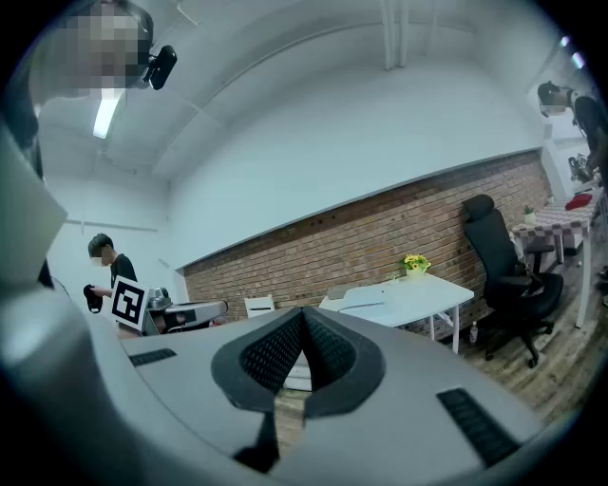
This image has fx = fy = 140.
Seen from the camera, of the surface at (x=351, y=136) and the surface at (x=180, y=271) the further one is the surface at (x=180, y=271).
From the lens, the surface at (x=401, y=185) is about 89.4cm away.
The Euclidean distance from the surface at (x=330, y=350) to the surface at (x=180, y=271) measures 278.0cm.
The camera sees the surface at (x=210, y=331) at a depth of 6.4cm.
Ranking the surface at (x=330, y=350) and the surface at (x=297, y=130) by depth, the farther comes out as the surface at (x=297, y=130).
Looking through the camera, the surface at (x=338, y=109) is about 100.9cm away.
